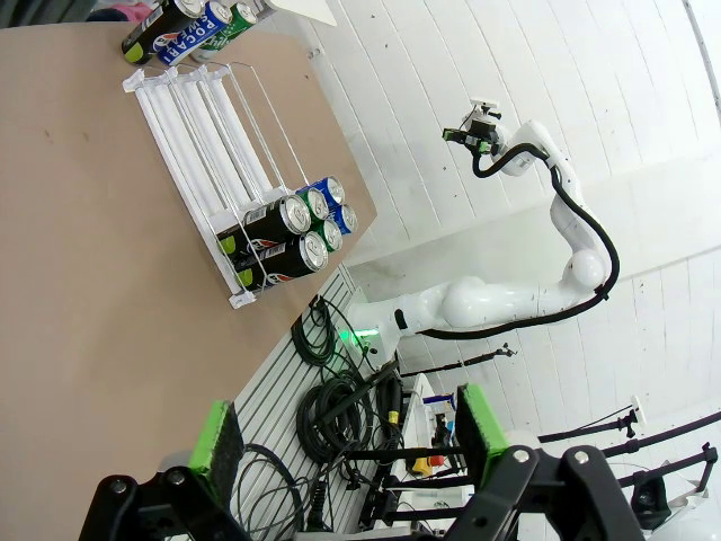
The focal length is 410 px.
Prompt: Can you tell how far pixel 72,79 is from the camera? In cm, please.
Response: The camera is 39.5 centimeters from pixel 72,79.

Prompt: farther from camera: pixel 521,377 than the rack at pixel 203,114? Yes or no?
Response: yes

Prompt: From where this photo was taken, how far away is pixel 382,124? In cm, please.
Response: Pixel 382,124 sits about 201.3 centimeters away.

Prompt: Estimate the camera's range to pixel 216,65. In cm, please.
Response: 68.0 centimeters.

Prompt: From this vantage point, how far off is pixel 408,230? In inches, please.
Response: 87.8 inches or so.

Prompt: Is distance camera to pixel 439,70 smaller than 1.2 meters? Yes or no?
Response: no

